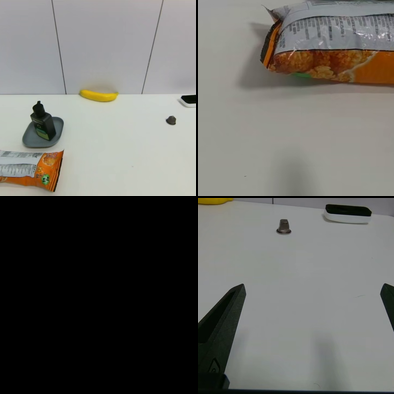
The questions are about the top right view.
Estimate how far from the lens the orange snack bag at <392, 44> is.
It's roughly 232 millimeters from the lens.
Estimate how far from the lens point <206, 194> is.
It's roughly 182 millimeters from the lens.
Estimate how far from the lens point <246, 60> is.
It's roughly 275 millimeters from the lens.
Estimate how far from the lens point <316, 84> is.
It's roughly 258 millimeters from the lens.
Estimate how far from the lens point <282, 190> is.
It's roughly 188 millimeters from the lens.
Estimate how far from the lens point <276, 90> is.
It's roughly 249 millimeters from the lens.
